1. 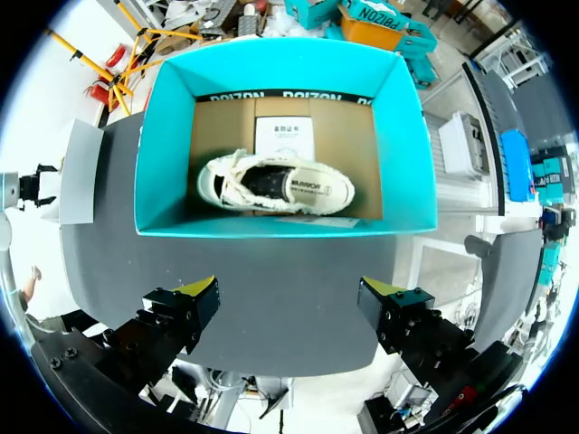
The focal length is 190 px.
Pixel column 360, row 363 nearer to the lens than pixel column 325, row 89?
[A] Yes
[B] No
B

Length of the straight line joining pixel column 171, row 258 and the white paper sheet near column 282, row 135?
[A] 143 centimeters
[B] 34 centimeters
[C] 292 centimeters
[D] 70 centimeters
B

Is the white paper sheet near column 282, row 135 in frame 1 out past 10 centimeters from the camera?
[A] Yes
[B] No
A

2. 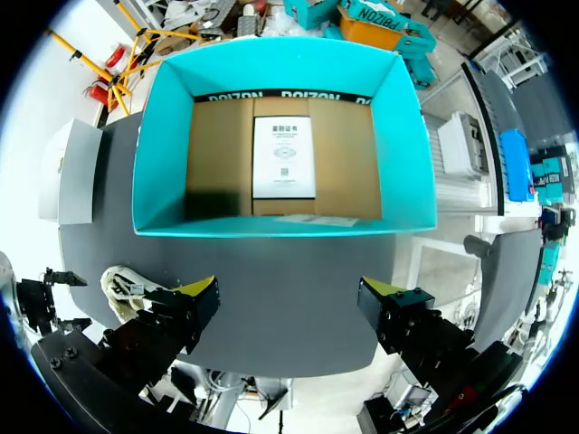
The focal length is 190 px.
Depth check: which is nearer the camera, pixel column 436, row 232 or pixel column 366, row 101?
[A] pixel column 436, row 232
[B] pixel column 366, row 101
B

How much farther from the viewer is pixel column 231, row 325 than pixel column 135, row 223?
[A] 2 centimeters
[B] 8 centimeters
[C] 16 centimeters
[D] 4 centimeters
C

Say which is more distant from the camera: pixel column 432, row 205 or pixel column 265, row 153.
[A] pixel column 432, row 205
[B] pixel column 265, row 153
B

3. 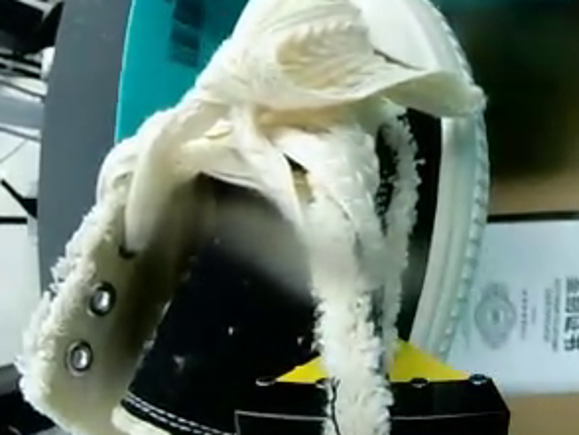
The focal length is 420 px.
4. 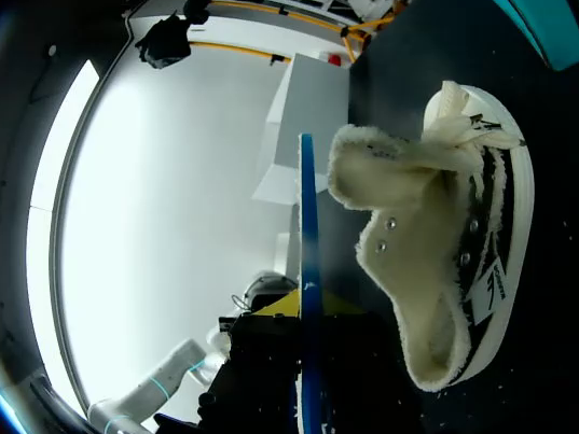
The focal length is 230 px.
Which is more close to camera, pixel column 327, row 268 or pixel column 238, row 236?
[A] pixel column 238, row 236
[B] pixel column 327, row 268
B

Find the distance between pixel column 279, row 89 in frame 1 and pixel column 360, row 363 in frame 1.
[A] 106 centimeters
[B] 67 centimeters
B

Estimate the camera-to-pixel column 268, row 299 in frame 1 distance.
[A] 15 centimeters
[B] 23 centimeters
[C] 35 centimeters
C

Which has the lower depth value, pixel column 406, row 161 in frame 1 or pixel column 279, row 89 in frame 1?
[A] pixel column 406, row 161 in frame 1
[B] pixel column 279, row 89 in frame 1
A

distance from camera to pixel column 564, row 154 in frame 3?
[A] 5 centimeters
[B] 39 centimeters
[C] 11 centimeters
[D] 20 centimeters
D

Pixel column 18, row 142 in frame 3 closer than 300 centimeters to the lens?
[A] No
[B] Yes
B

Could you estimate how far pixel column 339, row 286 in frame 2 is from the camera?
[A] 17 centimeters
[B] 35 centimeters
B

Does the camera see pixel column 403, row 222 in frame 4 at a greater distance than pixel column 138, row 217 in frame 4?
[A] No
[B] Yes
A

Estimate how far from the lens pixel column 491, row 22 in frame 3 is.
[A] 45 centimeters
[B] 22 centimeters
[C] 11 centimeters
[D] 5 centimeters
B

